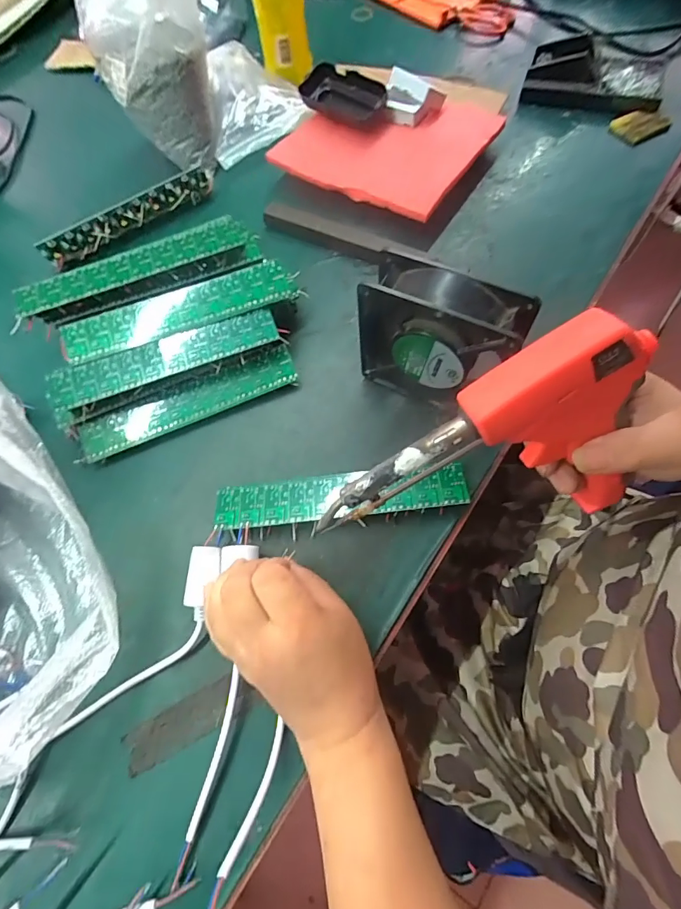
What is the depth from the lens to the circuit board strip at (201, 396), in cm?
40.1
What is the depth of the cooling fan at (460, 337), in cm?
34.1
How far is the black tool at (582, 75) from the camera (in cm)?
51.9
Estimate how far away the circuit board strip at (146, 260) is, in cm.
39.7
